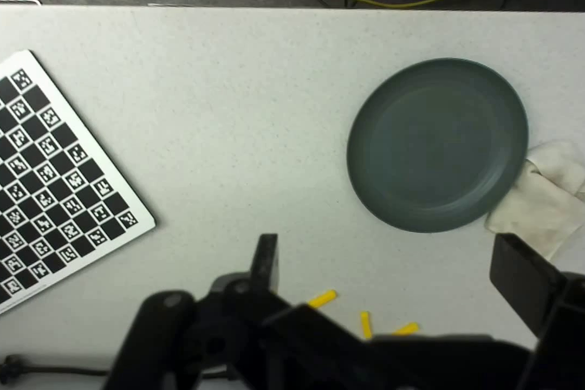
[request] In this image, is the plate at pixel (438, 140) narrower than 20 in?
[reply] yes
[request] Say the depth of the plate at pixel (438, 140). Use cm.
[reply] 58.7 cm
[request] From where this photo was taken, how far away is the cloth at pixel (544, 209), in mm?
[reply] 623 mm
